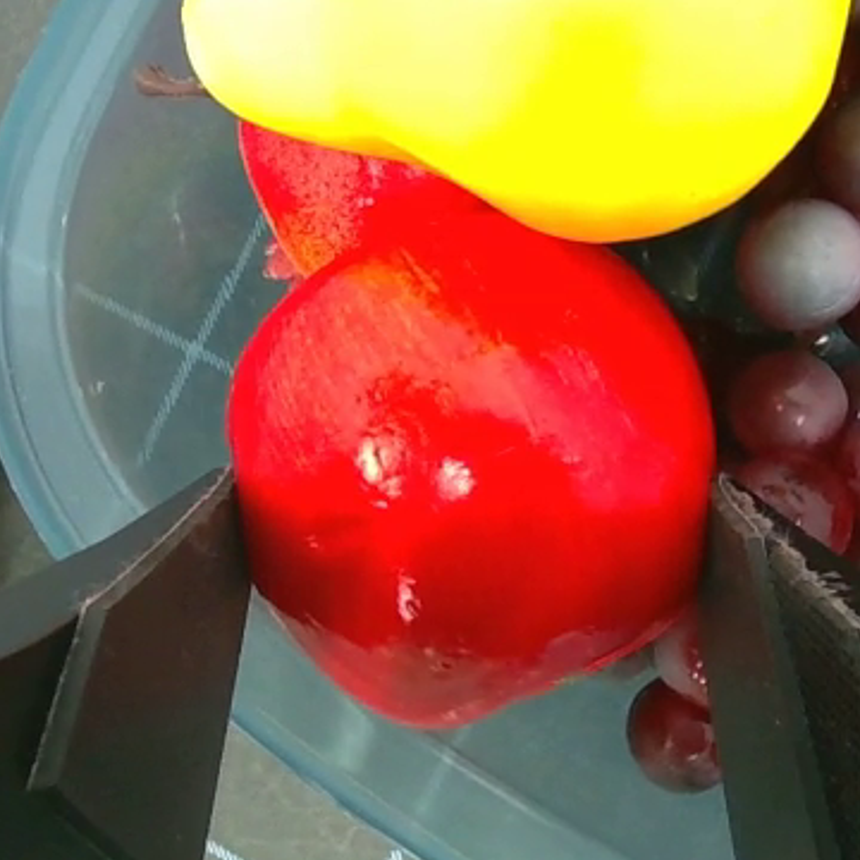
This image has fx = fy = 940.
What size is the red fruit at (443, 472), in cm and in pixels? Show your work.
True size ≈ 6.8 cm
Opposite edges: (249, 557), (694, 364)
Apparent size = √((694 − 249)² + (557 − 364)²) = 485 px
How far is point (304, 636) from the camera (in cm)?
13.0
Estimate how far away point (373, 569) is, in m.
0.12
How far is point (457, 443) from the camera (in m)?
0.12
